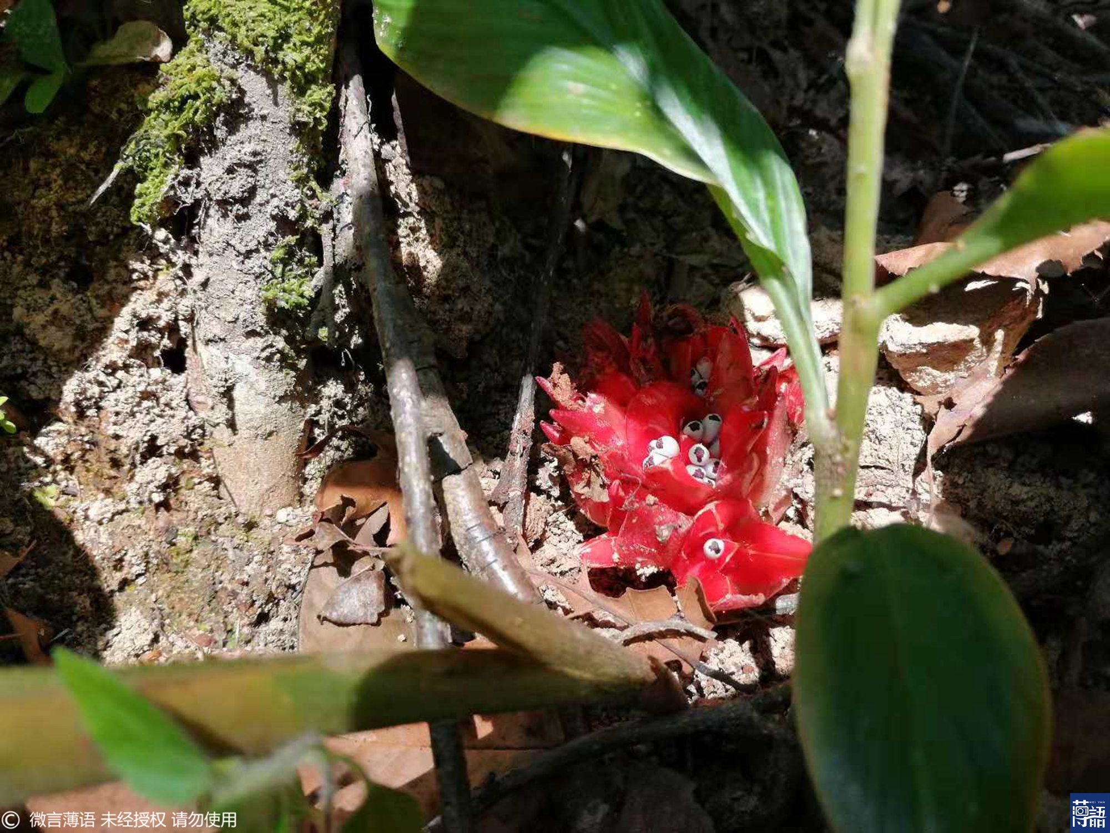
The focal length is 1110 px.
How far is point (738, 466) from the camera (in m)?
0.419
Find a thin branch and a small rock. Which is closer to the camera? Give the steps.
Thin branch: at (446, 433), depth ≈ 37.9 cm
Small rock: at (958, 332), depth ≈ 43.5 cm
Compare the depths: 37.9 < 43.5
Closer to the camera: thin branch
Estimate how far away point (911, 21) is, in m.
0.534
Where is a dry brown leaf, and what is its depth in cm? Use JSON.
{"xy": [416, 754], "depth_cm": 34.4}
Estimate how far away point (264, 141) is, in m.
0.404
